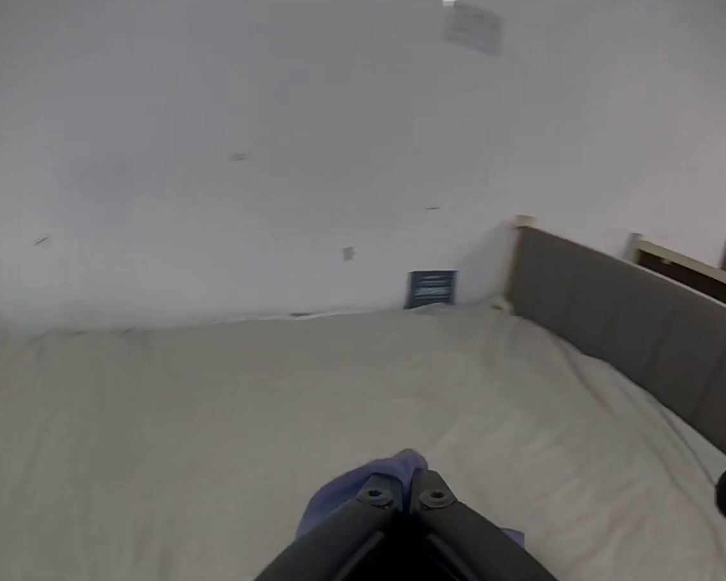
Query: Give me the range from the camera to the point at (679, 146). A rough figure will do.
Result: ~136 cm
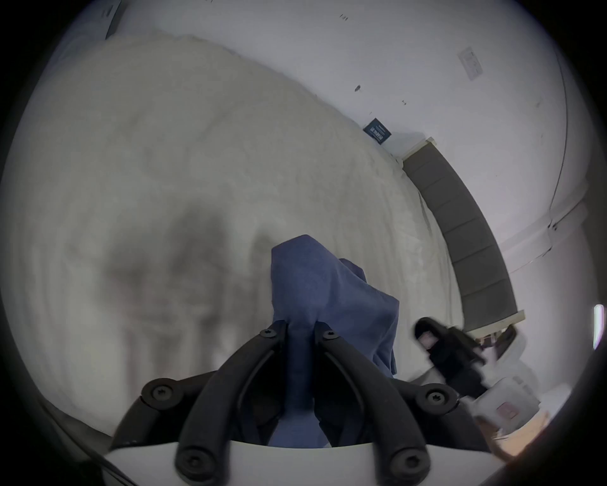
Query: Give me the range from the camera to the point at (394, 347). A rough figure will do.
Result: ~27 cm
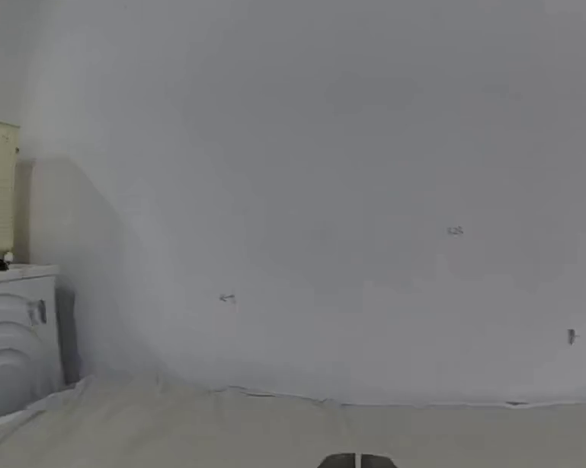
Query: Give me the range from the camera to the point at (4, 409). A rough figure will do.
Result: ~105 cm
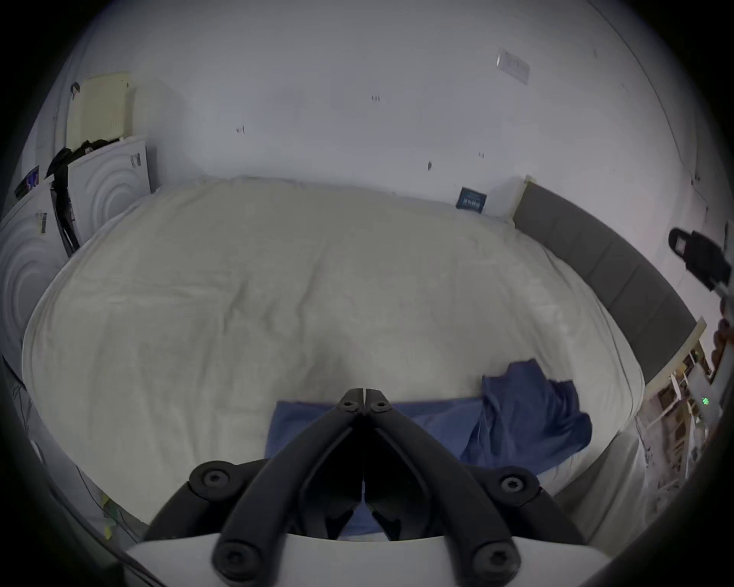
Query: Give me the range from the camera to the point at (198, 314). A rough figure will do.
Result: ~26 cm
